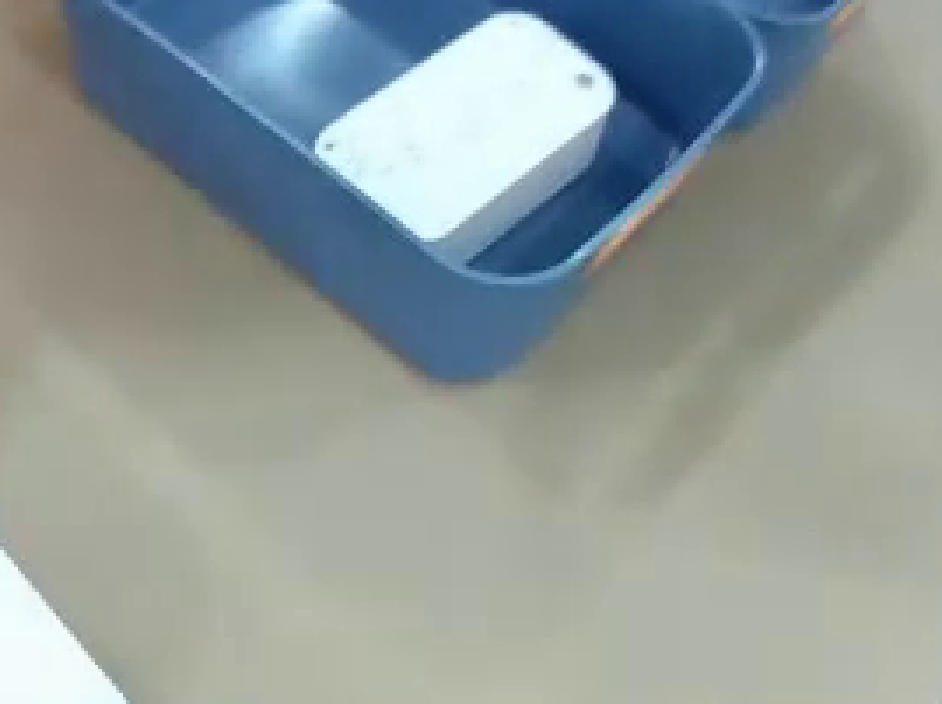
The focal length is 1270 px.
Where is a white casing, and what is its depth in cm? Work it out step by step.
Location: (471, 141)
Edges: (421, 62), (535, 209)
Apparent span = √((535 − 421)² + (209 − 62)²) = 186 px
Actual span ≈ 8.0 cm
Depth = focal length × actual span / apparent span = 1270 × 8.0 / 186 = 54.6 cm
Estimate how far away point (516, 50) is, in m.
0.537
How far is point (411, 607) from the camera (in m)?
0.492
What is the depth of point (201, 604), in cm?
48.6
